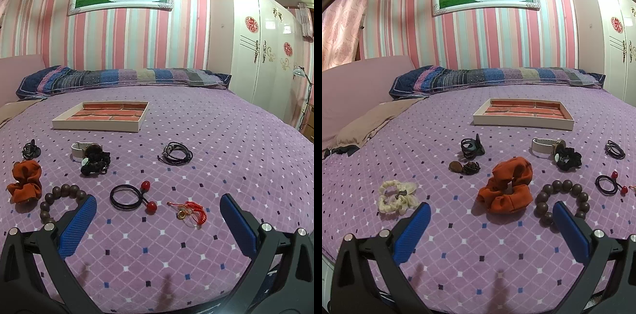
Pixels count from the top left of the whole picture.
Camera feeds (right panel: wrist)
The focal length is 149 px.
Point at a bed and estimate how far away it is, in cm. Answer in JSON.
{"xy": [515, 253], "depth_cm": 17.0}
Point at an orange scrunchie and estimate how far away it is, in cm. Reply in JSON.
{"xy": [506, 186], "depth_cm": 23.0}
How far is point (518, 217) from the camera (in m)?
0.213
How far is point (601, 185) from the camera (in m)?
0.231
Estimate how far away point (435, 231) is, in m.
0.201
